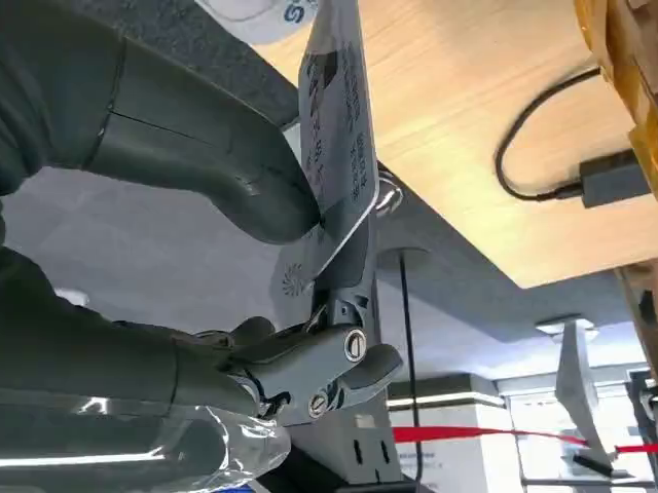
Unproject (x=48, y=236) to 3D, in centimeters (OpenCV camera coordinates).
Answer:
(-129.5, -4.5, 198.8)

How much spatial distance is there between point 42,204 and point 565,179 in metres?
1.95

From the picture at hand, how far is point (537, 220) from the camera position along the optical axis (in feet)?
1.38

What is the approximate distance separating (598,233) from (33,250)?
7.830 ft

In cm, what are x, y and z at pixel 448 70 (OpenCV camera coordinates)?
(6.8, -10.0, 25.6)

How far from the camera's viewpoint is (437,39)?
236mm

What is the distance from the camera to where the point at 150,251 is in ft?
7.16

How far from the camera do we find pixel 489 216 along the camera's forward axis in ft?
1.34

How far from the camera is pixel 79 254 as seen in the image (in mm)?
2177

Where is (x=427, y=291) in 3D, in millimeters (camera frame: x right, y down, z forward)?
(610, 281, 2811)

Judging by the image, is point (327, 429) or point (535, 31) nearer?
point (535, 31)

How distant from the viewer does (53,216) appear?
1.83 metres

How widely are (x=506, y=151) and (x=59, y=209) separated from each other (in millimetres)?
1929

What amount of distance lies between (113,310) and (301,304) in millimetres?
2341

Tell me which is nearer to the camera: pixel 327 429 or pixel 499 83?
pixel 499 83

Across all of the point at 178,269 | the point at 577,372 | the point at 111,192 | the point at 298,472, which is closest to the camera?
the point at 298,472

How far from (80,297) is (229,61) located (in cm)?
214.6

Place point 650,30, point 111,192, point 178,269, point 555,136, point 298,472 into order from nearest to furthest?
1. point 650,30
2. point 555,136
3. point 298,472
4. point 111,192
5. point 178,269

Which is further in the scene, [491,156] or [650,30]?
[491,156]

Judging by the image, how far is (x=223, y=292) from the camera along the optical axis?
273.0 cm

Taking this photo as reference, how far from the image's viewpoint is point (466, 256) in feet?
7.77

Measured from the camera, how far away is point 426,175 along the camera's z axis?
13.70 inches

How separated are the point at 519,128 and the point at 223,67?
106.2 centimetres
